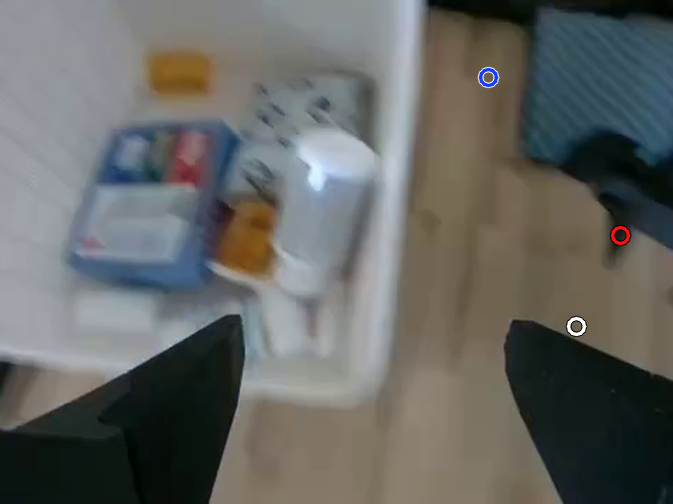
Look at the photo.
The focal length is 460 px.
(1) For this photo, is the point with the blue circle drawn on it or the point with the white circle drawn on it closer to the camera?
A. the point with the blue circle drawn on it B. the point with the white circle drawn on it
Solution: B
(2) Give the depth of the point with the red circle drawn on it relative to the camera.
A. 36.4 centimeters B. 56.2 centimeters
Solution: A
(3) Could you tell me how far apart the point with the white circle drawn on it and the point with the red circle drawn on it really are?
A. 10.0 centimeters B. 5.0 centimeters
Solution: A
